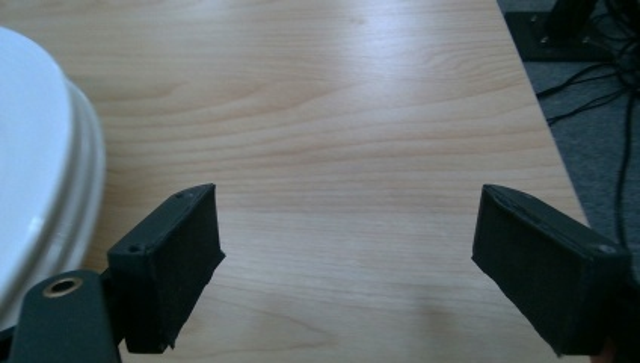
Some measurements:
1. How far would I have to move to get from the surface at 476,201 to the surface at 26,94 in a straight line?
~18 centimetres.
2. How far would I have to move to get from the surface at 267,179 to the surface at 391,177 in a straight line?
~6 centimetres.
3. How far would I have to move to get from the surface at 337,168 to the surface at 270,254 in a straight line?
~5 centimetres.
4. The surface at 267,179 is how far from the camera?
~16 centimetres.
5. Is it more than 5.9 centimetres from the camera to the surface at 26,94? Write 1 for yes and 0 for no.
1
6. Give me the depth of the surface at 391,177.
~15 centimetres.
